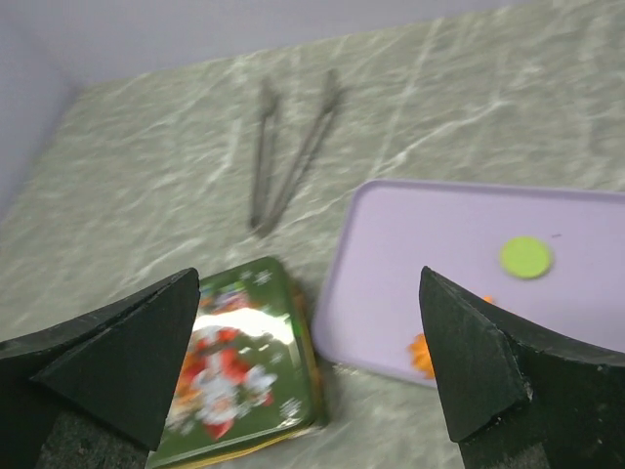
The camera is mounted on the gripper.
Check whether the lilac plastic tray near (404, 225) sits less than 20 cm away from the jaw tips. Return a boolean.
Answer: False
